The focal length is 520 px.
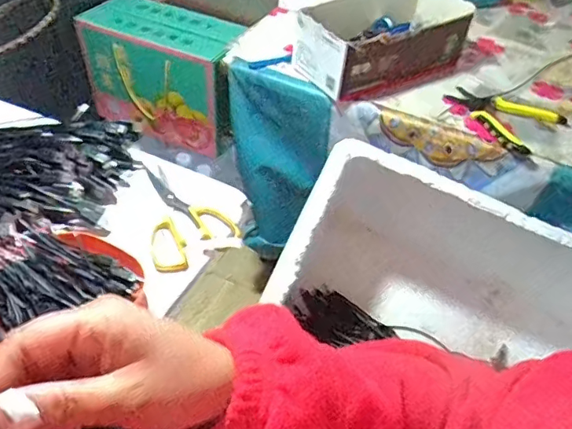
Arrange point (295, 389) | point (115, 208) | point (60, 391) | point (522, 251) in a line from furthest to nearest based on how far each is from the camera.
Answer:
point (522, 251)
point (115, 208)
point (295, 389)
point (60, 391)

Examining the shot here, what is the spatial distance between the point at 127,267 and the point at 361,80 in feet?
1.421

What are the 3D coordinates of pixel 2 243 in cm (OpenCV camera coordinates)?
(-28.1, 2.9, 51.3)

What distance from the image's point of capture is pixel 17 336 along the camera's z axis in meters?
0.248

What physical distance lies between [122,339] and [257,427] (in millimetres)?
84

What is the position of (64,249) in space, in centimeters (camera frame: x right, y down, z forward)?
(-22.4, 3.5, 52.2)

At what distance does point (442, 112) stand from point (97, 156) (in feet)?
1.574

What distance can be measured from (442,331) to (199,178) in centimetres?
44.4

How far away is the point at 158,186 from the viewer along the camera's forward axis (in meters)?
0.637

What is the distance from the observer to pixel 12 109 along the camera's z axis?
2.553ft

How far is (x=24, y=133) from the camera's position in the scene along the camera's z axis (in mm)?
641

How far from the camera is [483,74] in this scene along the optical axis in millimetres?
828

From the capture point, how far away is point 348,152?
2.220 feet

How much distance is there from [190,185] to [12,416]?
0.439 m

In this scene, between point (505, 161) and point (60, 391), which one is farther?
point (505, 161)

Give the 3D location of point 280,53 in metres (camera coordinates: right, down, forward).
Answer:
(-0.010, -0.265, 0.844)

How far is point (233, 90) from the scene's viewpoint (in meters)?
0.841

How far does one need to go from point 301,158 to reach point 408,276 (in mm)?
272

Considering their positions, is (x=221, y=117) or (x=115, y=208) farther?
(x=221, y=117)

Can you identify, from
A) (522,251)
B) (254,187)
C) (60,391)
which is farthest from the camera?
(254,187)

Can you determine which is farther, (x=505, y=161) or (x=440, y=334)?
(x=440, y=334)

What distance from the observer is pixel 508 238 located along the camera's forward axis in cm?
69.5

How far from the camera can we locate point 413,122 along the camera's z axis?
745mm
